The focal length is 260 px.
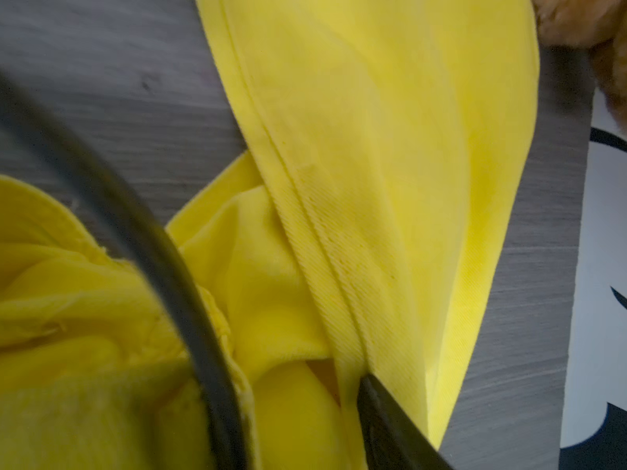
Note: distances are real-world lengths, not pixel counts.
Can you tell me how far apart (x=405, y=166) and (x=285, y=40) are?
7.3 centimetres

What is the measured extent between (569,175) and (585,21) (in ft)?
0.290

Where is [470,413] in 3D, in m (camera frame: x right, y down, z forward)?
(0.101, 0.108, 0.180)

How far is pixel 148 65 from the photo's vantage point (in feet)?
0.343

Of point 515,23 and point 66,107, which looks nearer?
point 66,107

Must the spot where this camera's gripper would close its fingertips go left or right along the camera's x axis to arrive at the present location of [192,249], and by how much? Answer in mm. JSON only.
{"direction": "left", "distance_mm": 44}

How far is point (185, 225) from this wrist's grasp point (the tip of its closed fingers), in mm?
75

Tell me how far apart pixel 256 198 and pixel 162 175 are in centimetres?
4.3

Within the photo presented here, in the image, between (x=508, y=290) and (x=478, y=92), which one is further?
(x=508, y=290)

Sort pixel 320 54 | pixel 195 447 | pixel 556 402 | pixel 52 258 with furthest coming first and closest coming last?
pixel 556 402
pixel 320 54
pixel 52 258
pixel 195 447

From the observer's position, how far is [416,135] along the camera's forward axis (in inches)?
5.12

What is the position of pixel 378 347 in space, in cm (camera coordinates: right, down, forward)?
(2.3, 3.8, 9.7)

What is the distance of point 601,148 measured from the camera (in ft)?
0.683

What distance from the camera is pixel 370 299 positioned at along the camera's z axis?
98 millimetres

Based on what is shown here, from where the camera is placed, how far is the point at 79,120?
3.85 inches

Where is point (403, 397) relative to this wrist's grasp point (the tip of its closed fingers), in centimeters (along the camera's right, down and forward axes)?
(4.0, 0.5, 0.5)

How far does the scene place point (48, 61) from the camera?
0.094 m

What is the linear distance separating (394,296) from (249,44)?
0.114 metres

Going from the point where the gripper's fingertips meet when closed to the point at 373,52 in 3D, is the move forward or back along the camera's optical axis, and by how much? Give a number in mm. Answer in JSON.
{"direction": "forward", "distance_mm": 29}

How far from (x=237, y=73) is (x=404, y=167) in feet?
0.273

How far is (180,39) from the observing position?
4.23 inches

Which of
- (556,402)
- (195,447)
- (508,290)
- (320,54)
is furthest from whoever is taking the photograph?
(556,402)

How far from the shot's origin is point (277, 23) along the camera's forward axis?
0.363 ft

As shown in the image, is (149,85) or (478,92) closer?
(149,85)

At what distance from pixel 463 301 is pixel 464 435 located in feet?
0.287

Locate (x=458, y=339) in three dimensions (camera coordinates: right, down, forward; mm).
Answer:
(86, 58, 164)

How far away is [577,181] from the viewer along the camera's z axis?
0.202 meters
